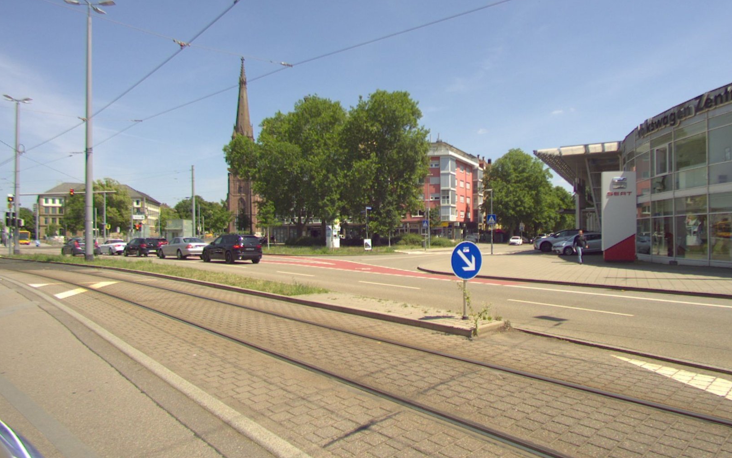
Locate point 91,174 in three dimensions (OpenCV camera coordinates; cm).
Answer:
(-1519, -293, 2551)

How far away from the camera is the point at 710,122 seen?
18454mm

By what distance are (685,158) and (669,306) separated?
1794 cm

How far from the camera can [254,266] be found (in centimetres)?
2550

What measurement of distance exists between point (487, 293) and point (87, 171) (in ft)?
76.3

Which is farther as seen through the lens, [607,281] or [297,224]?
[297,224]

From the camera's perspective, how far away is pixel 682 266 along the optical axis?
19.3m

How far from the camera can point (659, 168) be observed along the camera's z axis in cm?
2223

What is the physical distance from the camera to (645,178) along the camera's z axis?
24.7 m

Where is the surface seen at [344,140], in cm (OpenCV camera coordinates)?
(-245, -998, 5264)

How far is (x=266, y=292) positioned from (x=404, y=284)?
5129mm

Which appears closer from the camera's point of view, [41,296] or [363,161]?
[41,296]

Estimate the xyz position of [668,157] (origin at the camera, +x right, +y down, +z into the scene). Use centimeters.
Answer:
(1457, -334, 2117)

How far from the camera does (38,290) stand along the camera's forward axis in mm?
13296

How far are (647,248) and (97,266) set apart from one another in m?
29.1

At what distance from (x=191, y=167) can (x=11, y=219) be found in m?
23.6

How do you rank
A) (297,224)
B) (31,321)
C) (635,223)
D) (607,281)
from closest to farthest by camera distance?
(31,321) < (607,281) < (635,223) < (297,224)

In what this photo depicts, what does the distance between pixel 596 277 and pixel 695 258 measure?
7250 millimetres

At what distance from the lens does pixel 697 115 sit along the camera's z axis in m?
18.8

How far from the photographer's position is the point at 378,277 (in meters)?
17.9

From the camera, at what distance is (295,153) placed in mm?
55684

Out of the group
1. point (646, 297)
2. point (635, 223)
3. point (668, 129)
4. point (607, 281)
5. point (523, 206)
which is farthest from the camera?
point (523, 206)

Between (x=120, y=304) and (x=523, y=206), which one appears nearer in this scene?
(x=120, y=304)
